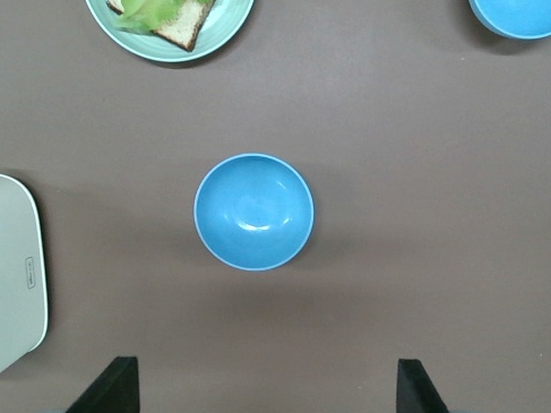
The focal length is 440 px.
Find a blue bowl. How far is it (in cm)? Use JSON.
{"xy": [252, 203], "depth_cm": 53.6}
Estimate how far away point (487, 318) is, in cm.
56.7
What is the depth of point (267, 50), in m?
0.513
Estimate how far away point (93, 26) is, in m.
0.510
